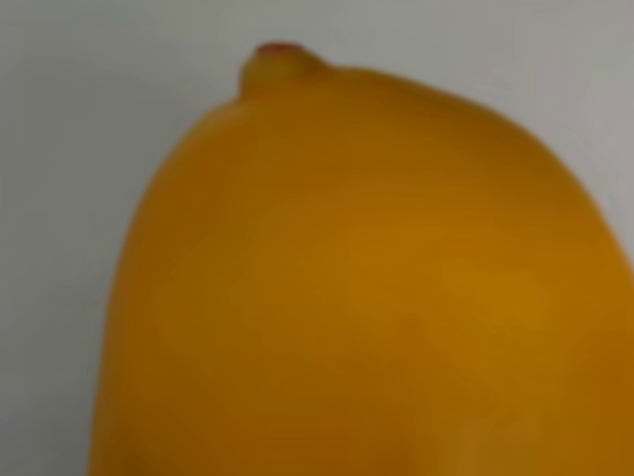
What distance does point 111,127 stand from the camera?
191 millimetres

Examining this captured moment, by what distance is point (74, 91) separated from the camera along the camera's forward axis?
0.632 feet

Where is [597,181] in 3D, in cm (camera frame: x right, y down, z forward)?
(5.7, -1.2, 17.8)

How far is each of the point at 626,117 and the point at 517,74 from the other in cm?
2.4

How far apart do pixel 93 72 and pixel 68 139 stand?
0.015m

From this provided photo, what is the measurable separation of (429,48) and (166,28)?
56 mm

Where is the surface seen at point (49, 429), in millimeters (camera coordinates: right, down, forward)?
(-56, 40, 186)

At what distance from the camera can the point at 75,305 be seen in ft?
0.616

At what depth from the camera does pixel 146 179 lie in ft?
0.619

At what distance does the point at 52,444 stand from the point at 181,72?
8.3cm

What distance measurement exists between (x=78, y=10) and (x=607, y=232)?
0.120 metres

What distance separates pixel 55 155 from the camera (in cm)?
19.2

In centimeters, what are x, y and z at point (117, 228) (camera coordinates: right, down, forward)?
(-4.2, -0.2, 18.9)

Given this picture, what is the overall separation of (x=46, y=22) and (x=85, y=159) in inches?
1.22

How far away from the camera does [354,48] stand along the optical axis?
186 mm

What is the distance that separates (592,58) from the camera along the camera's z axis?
181 millimetres

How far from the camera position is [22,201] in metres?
0.191

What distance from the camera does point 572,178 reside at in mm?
179
